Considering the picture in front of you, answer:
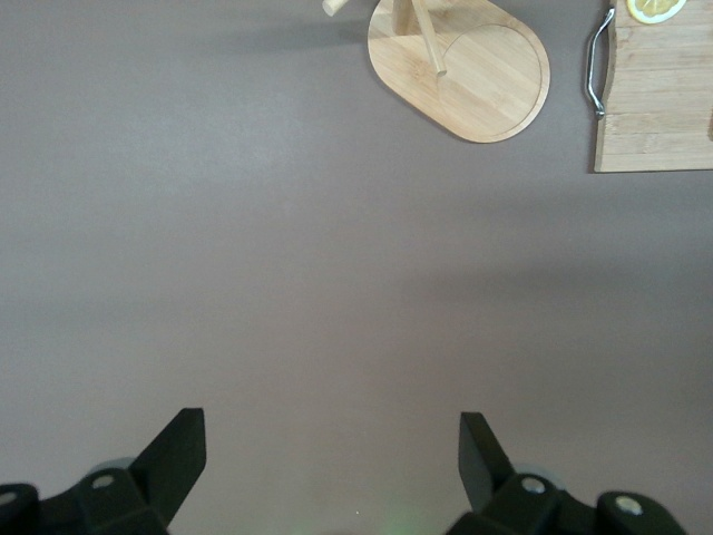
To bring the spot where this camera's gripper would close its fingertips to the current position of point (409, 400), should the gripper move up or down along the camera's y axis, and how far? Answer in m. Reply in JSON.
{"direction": "down", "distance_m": 0.117}

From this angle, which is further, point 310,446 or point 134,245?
point 310,446

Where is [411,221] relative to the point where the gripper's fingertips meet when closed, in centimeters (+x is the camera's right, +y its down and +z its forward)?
(7.5, -12.6, 37.9)

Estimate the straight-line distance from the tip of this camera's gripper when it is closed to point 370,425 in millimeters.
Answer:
476

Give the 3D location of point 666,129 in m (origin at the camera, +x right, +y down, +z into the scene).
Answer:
(0.354, -0.164, 0.493)

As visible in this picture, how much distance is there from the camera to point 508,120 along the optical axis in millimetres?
505

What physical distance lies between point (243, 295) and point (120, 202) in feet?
0.64

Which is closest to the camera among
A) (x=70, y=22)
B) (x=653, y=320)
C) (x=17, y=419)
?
(x=70, y=22)

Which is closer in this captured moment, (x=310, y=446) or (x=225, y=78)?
(x=225, y=78)

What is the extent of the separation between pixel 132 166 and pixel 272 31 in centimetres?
23.9

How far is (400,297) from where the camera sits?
56.7 cm

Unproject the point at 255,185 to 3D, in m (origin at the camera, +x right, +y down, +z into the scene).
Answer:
(-0.130, -0.108, 0.539)

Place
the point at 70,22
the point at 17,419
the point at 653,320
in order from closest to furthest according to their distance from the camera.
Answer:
1. the point at 70,22
2. the point at 653,320
3. the point at 17,419

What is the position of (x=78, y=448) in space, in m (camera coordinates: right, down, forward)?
(-0.420, 0.263, 0.639)

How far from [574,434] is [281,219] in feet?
1.65

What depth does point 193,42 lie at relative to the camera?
0.50 metres

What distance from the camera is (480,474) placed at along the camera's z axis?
12.4cm

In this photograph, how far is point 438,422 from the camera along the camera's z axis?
1.997ft

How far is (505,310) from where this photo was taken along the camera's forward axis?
22.30 inches

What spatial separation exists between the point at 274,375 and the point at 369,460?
7.44 inches

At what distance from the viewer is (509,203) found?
534 mm

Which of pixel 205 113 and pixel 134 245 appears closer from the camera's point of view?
pixel 205 113

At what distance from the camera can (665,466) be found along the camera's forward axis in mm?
614

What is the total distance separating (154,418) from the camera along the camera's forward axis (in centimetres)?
62.2

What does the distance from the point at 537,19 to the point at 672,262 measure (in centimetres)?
34.2

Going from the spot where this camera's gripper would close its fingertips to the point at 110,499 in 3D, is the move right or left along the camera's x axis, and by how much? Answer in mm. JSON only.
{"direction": "left", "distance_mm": 47}

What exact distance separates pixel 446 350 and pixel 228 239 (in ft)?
1.06
